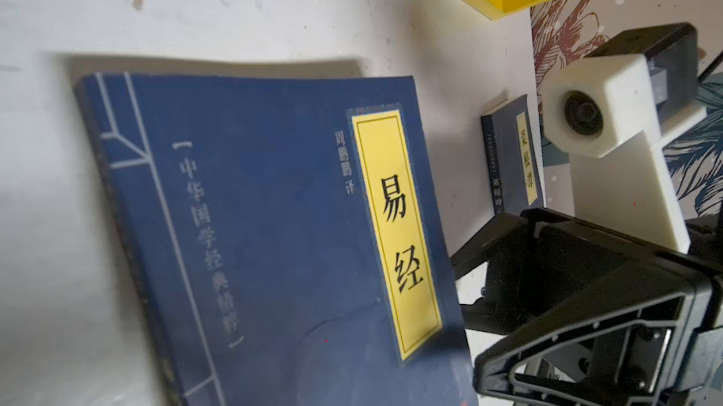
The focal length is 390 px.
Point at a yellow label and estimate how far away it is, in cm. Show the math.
Pixel: (380, 134)
Edges: (375, 113), (421, 344)
Size in the image = sqrt((421 - 375)^2 + (344 - 113)^2) = 236 px
Actual size: about 8.9 cm
Distance from the camera = focal length * actual size / size in the image = 390 * 8.9 / 236 = 14.7 cm
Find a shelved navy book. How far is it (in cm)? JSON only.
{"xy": [269, 182], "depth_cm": 11.1}
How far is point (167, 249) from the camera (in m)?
0.088
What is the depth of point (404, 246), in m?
0.158
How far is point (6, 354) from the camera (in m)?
0.070
